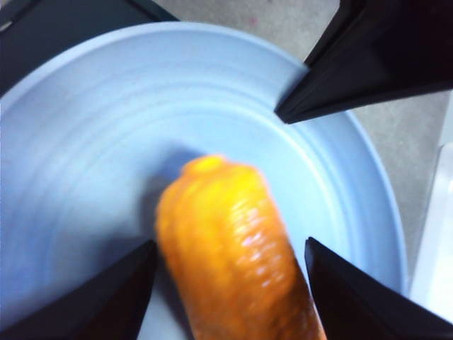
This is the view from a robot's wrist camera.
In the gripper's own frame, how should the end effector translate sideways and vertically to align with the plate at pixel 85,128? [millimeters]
Shift 58 millimeters to the left and 42 millimeters up.
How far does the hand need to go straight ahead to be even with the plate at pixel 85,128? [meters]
About 0.019 meters.
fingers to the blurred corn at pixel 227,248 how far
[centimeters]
2.4 centimeters from the fingertips.
